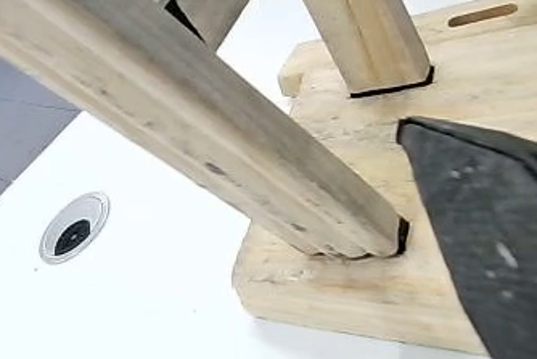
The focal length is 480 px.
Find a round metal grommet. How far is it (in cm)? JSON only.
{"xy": [77, 222], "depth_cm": 37.9}
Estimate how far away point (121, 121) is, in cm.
11.3
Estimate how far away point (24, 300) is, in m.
0.339
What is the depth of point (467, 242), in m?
0.074
